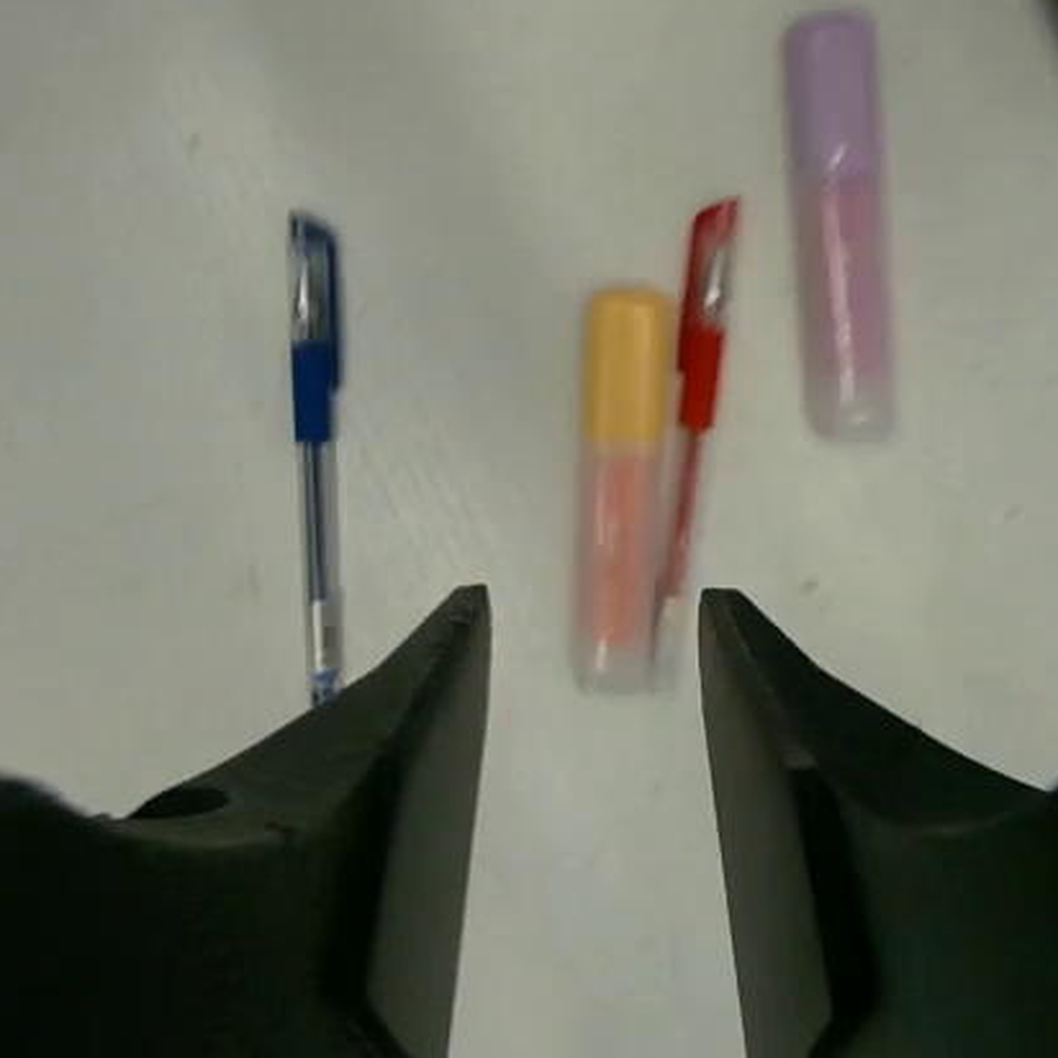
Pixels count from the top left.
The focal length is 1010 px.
Q1. Dragging the mouse pointer from the blue pen at (x=317, y=286) to the red pen at (x=704, y=301) in this image, which way would it move, left or right?
A1. Right

Q2. If the blue pen at (x=317, y=286) drifted to the left in the image and the red pen at (x=704, y=301) didn't move, would the two get closer horizontally?
A2. No

Q3. If the camera image were flipped horizontally, on which side of the pink highlighter at (x=830, y=50) would the orange highlighter at (x=625, y=358) appear, left or right?
A3. Right

Q4. If a robot asked for the item further right, in the camera's view, chose wrongly, which did it take, the pink highlighter at (x=830, y=50) or the orange highlighter at (x=625, y=358)?
A4. The orange highlighter

